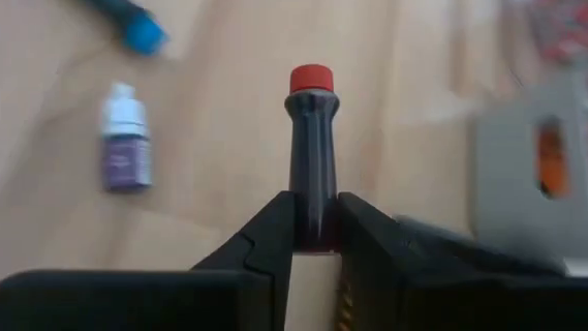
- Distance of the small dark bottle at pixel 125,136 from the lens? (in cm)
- 15.3 cm
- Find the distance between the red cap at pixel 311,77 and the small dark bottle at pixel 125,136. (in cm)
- 9.2 cm
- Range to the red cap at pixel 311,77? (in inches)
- 4.6 in
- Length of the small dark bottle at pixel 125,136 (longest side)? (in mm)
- 52 mm
